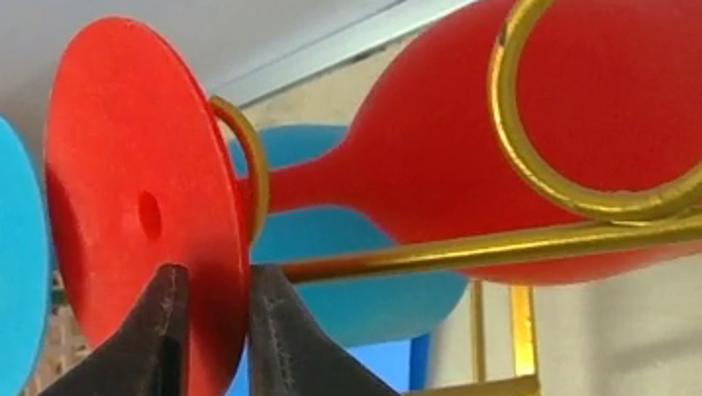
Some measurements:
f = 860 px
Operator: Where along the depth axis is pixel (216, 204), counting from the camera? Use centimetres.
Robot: 13.4 centimetres.
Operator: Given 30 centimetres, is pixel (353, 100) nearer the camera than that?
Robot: Nope.
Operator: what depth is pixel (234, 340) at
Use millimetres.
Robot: 133 millimetres.
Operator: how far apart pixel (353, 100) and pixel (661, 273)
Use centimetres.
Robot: 22.0 centimetres.
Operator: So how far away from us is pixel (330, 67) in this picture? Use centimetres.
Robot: 58.1 centimetres.
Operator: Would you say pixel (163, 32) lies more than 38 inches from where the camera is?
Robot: Nope.
